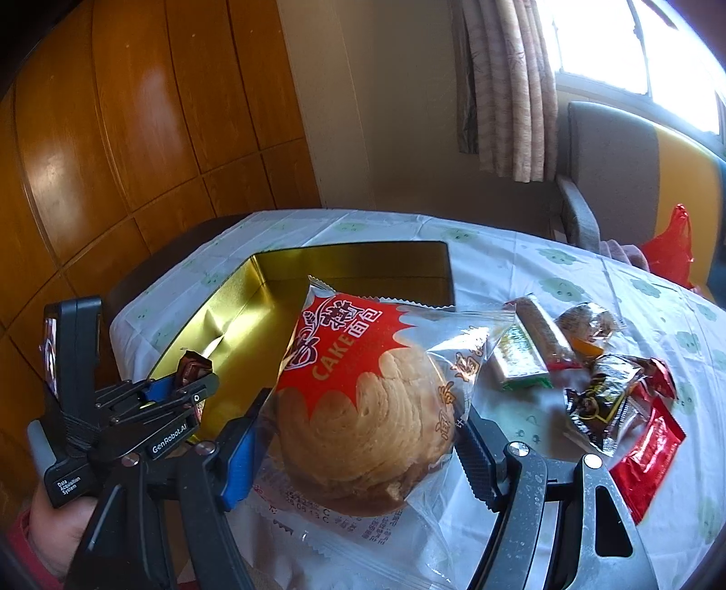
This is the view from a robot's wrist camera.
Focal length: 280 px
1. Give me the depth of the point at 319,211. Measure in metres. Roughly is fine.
Roughly 0.62 m from the viewpoint.
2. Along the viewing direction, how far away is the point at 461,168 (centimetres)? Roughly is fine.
The point at 461,168 sits about 114 cm away.
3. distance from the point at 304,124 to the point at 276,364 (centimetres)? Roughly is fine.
I'd say 173 cm.
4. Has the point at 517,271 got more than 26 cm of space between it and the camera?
yes
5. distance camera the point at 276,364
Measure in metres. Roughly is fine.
Estimated at 0.28 m.
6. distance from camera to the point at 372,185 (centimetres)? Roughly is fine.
I'd say 149 cm.
